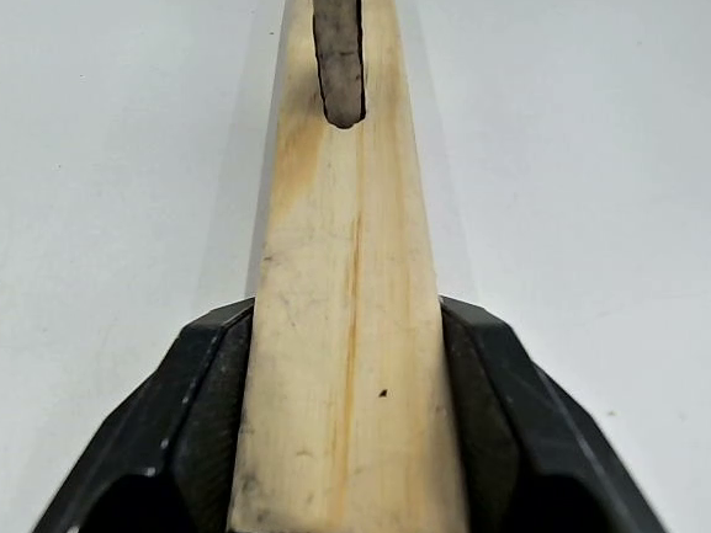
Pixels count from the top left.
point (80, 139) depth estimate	12.7 cm
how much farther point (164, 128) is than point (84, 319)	3.6 cm
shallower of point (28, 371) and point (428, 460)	point (428, 460)
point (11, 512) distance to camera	7.3 cm
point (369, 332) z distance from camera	7.7 cm
